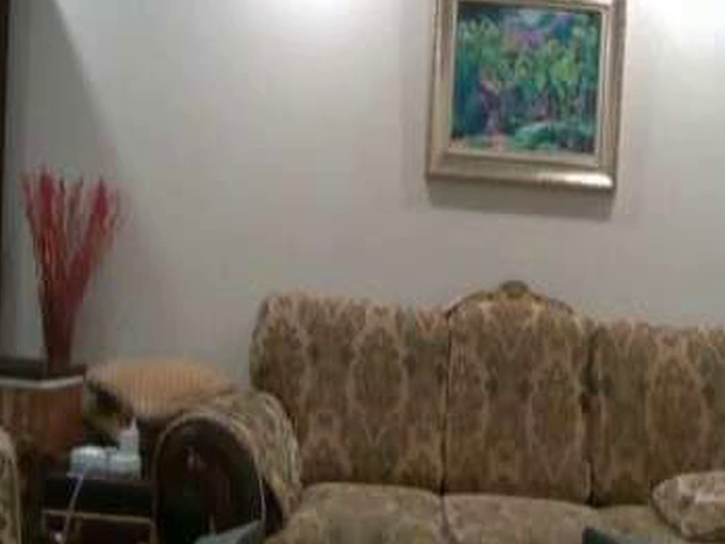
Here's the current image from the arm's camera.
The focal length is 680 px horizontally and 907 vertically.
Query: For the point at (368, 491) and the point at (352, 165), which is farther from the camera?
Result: the point at (352, 165)
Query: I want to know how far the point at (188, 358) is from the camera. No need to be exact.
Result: 9 ft
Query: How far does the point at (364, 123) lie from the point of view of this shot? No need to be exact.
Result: 10 ft
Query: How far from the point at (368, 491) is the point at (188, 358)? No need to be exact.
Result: 3 ft
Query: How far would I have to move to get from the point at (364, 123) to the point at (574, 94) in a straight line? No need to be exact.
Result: 3 ft
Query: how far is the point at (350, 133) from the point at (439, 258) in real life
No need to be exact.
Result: 2 ft
